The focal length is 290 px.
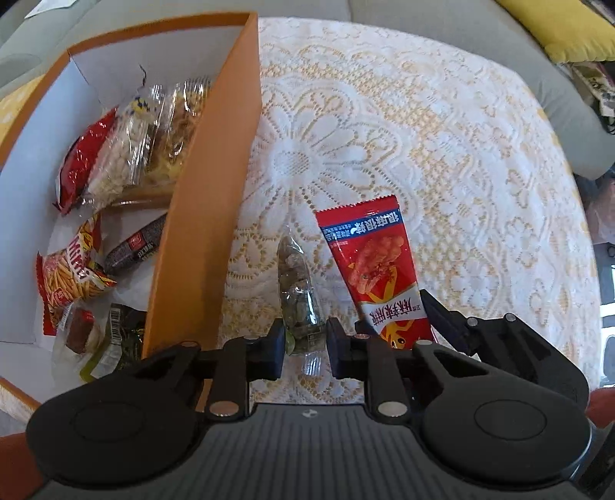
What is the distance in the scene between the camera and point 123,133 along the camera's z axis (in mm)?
155

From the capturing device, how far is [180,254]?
12.4 centimetres

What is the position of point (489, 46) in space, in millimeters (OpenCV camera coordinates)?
(381, -444, 389)

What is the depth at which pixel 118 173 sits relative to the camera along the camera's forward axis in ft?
0.53

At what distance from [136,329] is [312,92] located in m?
0.29

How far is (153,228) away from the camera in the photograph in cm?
20.6

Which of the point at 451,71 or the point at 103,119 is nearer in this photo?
the point at 103,119

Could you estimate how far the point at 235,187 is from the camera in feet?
0.70

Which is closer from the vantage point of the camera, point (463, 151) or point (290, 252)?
point (290, 252)

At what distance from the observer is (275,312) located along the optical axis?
220 millimetres

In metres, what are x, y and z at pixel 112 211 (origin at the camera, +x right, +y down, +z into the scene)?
(-0.187, -0.044, 0.226)

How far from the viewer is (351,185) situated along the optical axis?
25.4 centimetres

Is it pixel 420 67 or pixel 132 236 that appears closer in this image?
pixel 132 236

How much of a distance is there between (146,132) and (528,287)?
38.1 centimetres

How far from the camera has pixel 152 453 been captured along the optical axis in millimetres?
41

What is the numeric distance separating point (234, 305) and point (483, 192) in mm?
279

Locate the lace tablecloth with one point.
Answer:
[442,154]

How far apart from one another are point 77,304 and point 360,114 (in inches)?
12.42
